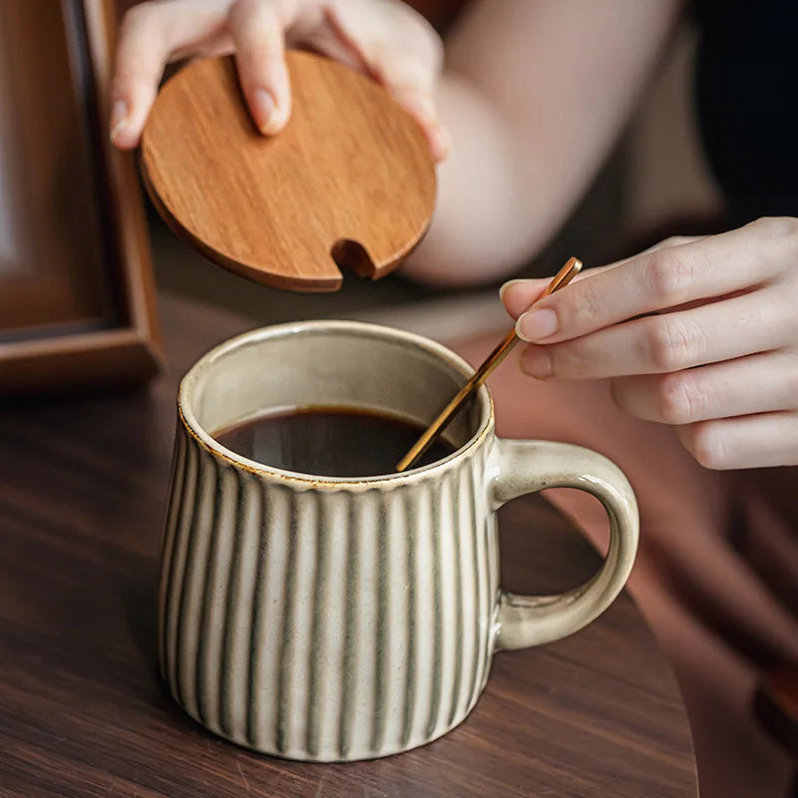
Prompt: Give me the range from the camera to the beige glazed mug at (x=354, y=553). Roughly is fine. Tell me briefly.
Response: That's 0.38 metres.

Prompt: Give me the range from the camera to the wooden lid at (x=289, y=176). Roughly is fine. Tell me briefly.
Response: That's 0.49 metres.

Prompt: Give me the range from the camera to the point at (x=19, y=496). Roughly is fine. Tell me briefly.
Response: That's 0.50 metres.

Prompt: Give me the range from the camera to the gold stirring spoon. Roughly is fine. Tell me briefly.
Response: That's 0.41 metres.

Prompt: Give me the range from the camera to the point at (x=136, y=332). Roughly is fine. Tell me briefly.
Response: That's 0.55 metres.

